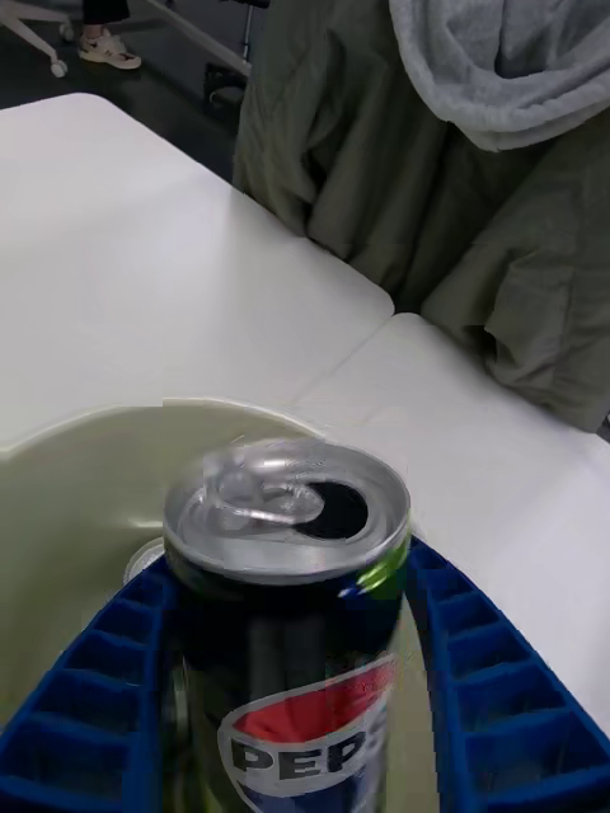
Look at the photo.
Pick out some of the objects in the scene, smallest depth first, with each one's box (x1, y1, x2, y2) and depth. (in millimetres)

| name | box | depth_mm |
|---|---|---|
| beige plastic bowl | [0, 400, 437, 813] | 226 |
| dark green jacket | [235, 0, 610, 431] | 464 |
| beige shoe | [79, 29, 141, 70] | 2241 |

